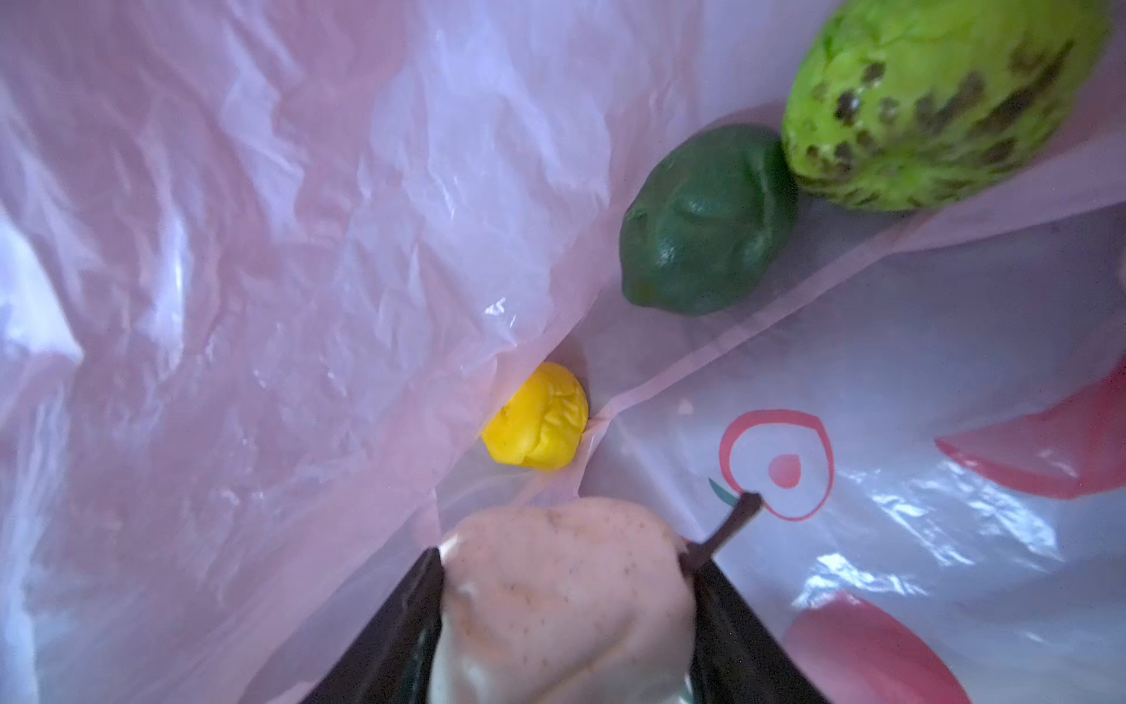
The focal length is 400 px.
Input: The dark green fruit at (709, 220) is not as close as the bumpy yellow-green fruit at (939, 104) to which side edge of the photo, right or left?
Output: right
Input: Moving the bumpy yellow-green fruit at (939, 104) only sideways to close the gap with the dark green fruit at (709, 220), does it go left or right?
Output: left
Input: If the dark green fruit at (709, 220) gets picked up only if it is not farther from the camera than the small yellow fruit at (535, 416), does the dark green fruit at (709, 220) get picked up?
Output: yes
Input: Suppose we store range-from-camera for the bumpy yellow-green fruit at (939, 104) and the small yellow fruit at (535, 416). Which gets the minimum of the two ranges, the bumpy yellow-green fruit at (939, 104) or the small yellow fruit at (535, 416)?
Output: the bumpy yellow-green fruit
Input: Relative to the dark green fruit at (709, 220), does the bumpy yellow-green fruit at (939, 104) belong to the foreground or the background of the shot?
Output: the foreground
